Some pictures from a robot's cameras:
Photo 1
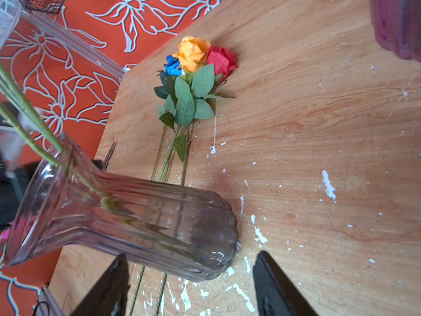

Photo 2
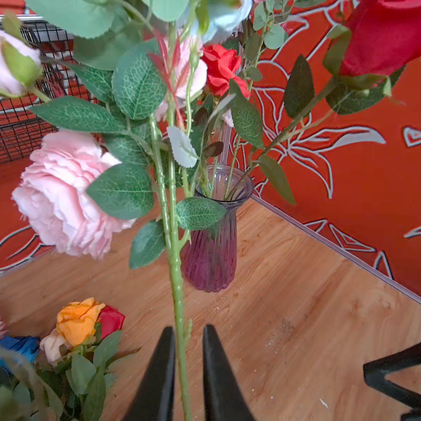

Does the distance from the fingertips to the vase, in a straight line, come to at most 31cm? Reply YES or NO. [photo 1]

YES.

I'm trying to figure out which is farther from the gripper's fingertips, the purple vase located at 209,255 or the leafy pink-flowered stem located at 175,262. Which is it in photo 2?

The purple vase.

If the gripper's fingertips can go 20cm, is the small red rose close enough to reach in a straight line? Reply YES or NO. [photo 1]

NO.

